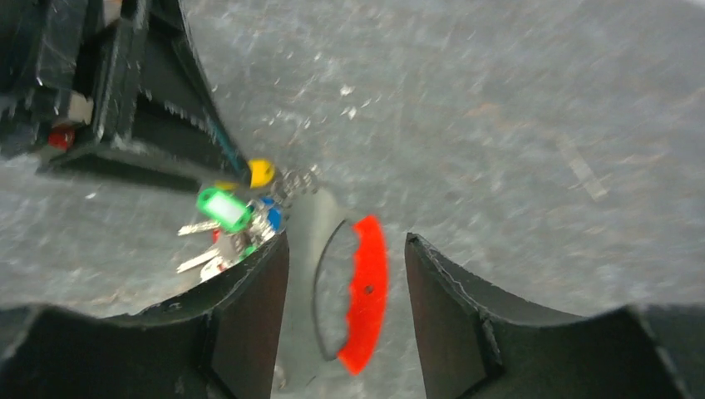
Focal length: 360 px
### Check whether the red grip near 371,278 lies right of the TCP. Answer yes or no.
yes

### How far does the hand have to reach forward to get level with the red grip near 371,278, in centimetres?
Estimated 4.8 centimetres.

